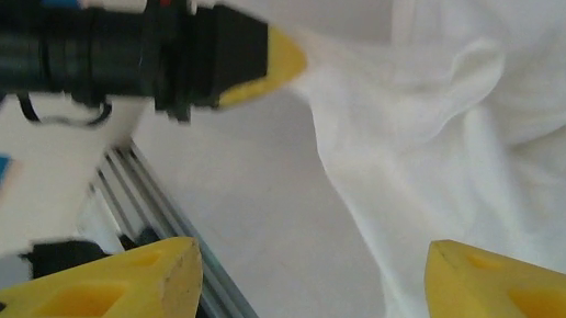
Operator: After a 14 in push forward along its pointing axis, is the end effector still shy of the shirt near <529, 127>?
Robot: No
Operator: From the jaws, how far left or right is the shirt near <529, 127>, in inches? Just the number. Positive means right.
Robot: 5.4
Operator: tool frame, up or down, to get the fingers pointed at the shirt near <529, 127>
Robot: down
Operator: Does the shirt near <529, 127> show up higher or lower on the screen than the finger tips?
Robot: Higher
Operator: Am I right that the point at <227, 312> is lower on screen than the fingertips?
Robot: Yes
